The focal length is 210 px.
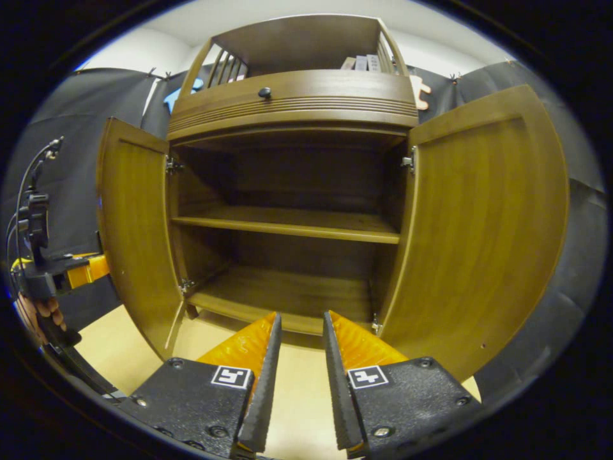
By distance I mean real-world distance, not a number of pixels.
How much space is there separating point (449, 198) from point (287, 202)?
52.0cm

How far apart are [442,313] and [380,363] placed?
18.4 cm

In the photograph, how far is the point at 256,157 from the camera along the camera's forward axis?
648 millimetres

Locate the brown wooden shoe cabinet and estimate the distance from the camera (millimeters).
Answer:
(293, 105), 317 millimeters

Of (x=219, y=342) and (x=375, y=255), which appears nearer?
(x=219, y=342)

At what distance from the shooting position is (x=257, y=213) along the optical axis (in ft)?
1.739

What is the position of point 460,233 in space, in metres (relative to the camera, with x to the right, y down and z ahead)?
(0.169, 0.003, 0.184)

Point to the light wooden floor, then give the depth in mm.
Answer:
(300, 390), 360 mm

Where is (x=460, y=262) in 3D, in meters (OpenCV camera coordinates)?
(0.168, 0.038, 0.180)

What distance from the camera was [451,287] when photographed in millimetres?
191

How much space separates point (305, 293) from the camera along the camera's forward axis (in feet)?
2.057

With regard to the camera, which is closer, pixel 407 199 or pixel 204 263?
pixel 407 199

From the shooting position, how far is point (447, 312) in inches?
7.33

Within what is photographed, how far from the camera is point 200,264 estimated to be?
581 millimetres

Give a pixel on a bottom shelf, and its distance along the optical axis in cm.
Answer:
(281, 297), 59.9 cm

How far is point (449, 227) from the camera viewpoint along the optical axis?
0.686 ft

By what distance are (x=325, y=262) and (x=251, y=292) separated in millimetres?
284

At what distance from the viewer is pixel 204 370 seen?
6.1 centimetres

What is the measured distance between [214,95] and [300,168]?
1.209 feet

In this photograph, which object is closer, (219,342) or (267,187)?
(219,342)
